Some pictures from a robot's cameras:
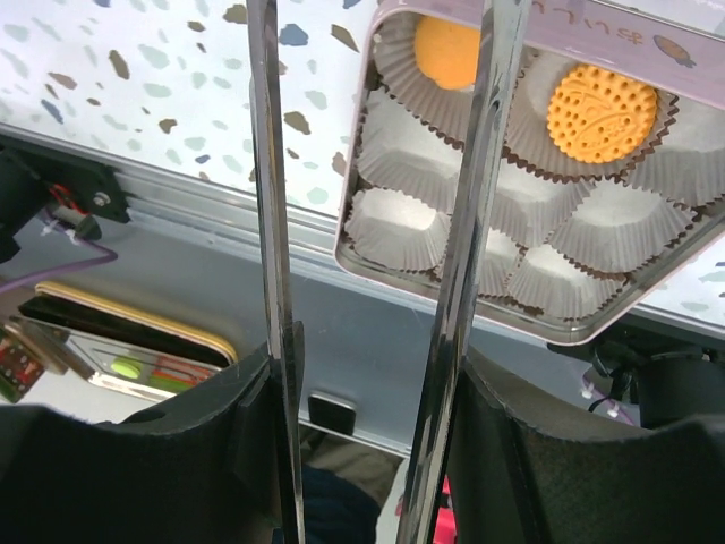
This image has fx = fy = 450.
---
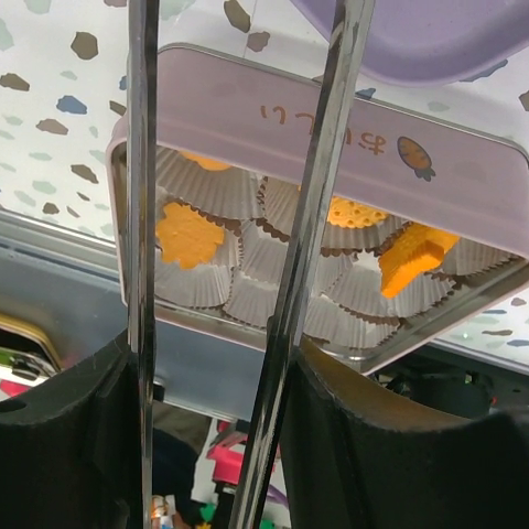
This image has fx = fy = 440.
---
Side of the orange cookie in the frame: right.
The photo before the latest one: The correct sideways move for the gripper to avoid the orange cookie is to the left.
